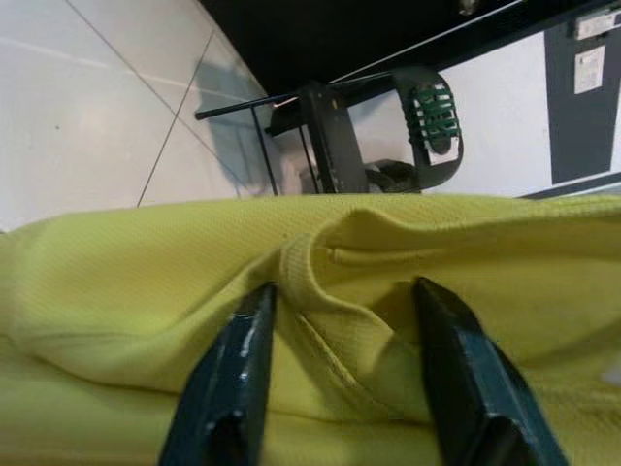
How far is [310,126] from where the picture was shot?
998 mm

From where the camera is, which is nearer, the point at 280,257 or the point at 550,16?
the point at 280,257

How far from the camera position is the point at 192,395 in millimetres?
74

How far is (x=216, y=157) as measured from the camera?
1093 mm

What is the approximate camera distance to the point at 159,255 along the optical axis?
0.125 metres

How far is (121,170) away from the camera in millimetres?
832

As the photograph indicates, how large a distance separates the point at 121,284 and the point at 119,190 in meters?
0.786

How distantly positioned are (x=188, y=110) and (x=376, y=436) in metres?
1.060

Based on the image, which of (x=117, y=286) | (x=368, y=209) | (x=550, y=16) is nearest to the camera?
(x=368, y=209)

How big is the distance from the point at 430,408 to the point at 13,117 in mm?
816

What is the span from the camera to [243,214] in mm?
126

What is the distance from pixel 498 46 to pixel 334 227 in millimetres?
1271

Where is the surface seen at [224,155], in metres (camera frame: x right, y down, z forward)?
(-0.253, -0.216, 1.126)

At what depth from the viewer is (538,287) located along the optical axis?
0.337 feet

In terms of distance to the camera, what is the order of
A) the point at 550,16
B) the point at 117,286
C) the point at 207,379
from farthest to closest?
the point at 550,16 > the point at 117,286 > the point at 207,379

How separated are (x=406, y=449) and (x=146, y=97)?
99.3 cm

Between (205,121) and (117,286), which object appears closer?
(117,286)

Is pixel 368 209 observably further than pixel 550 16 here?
No

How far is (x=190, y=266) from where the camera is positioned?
4.86 inches

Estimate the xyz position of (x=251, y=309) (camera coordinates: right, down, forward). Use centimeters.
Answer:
(-1.4, 1.8, 9.1)

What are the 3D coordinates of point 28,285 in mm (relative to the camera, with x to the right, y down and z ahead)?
(-87, 17, 119)

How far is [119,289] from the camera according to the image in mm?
123

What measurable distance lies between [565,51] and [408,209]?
4.335ft
